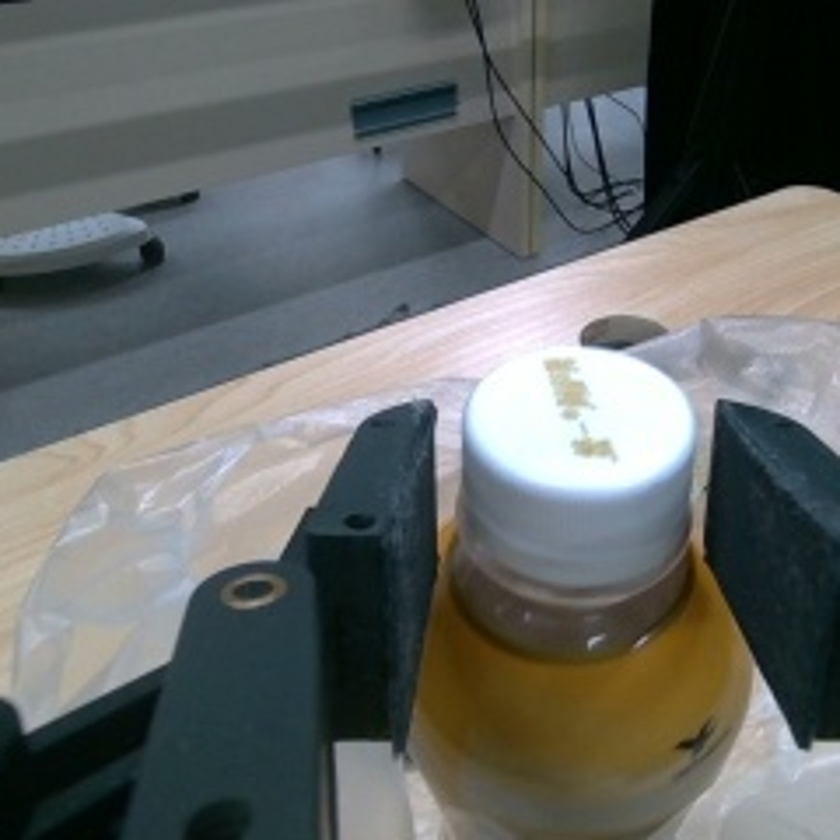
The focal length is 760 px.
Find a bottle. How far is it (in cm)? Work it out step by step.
Position in the image: (582, 691)
Edges: (437, 580), (732, 624)
Span in the image = sqrt((732 - 437)^2 + (624 - 580)^2) = 298 px
Physical span ≈ 3.6 cm
Depth = focal length * physical span / span in the image = 760 * 3.6 / 298 = 9.2 cm
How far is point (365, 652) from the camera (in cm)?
7.6
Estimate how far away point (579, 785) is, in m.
0.085
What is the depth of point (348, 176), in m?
2.085
